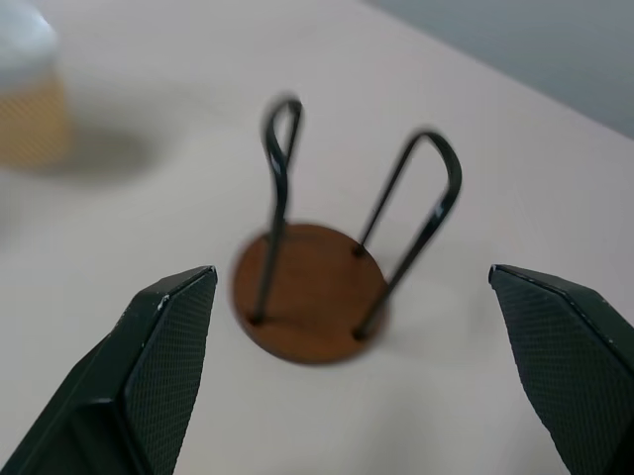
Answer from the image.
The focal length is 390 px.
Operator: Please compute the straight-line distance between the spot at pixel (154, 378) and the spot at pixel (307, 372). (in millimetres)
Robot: 172 millimeters
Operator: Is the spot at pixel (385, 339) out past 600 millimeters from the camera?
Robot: No
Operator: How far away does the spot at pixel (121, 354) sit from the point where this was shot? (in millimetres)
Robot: 62 millimeters
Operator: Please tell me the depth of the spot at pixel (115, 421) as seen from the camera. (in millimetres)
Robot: 56 millimeters
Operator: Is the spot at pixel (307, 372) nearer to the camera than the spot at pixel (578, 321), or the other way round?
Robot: The spot at pixel (578, 321)
